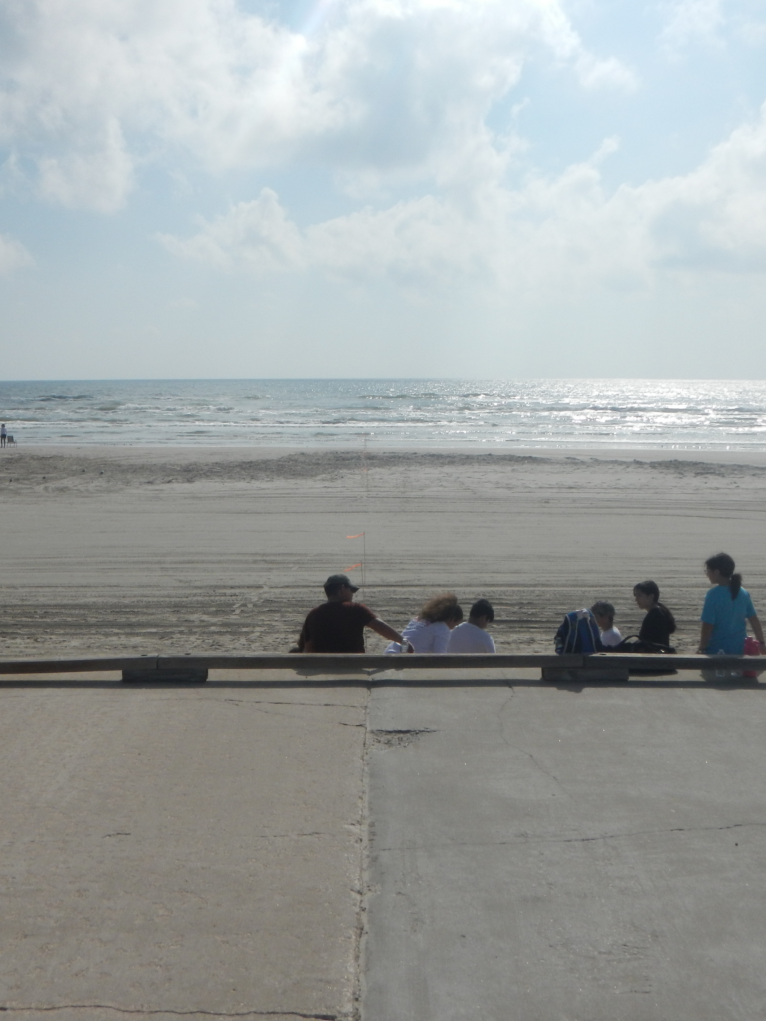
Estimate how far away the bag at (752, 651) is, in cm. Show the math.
Endpoints: (752, 637), (752, 678)
Physical size: about 31.8 cm
Size in pixels = 678 - 637 = 41 px
Focal length: about 1100 px
Depth = focal length * physical size / size in pixels = 1100 * 31.8 / 41 = 853.2 cm
